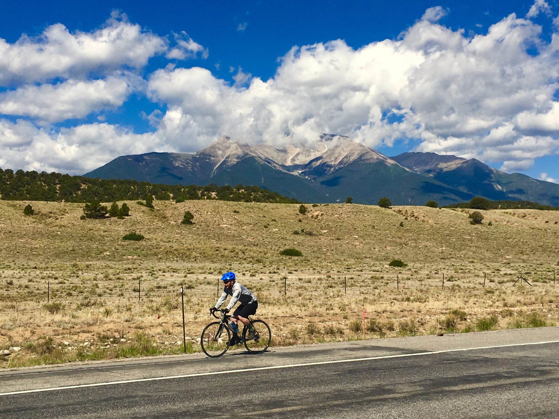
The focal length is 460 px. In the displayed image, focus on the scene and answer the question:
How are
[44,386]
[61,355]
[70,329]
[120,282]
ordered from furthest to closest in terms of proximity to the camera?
[120,282] > [70,329] > [61,355] > [44,386]

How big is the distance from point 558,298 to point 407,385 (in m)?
22.7

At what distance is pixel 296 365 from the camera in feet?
34.4

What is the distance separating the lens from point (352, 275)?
45.0 meters

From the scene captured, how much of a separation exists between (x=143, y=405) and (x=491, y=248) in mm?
76331

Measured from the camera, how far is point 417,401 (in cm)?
760

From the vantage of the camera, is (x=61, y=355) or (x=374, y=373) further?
(x=61, y=355)

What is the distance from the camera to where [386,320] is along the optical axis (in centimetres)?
1991

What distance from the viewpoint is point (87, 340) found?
15633 millimetres

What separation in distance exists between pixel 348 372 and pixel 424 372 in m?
1.56

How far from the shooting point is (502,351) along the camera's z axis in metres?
12.0

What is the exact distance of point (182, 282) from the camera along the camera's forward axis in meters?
36.2

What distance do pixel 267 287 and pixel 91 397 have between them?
2573cm

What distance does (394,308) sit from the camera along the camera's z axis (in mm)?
22719

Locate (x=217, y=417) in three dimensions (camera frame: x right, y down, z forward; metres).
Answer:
(-0.93, 3.12, 6.88)

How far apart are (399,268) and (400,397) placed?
48.2m

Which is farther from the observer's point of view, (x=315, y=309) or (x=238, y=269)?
(x=238, y=269)

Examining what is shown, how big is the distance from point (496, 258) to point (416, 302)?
48.9 meters

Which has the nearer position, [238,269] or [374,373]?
[374,373]

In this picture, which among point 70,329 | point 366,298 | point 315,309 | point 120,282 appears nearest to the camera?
point 70,329

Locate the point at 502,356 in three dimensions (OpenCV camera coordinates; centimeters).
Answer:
(548, 361, 1124)

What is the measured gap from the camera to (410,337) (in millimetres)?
15109

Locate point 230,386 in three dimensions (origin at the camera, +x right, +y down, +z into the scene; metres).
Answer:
(-0.94, 3.36, 8.70)
